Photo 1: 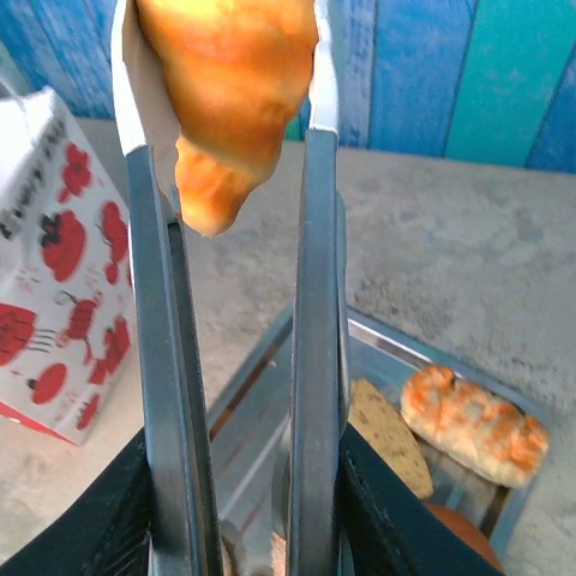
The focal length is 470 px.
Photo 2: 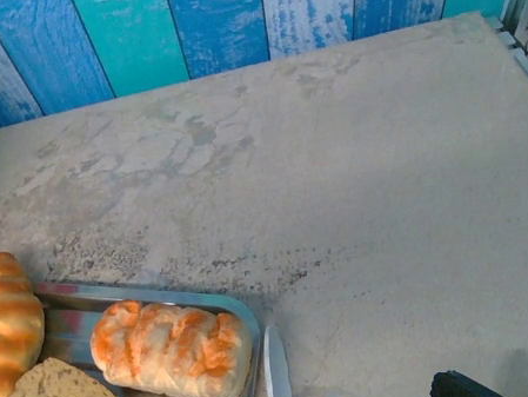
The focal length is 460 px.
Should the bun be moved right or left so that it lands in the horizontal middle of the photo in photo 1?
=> left
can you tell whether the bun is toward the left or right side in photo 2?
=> left
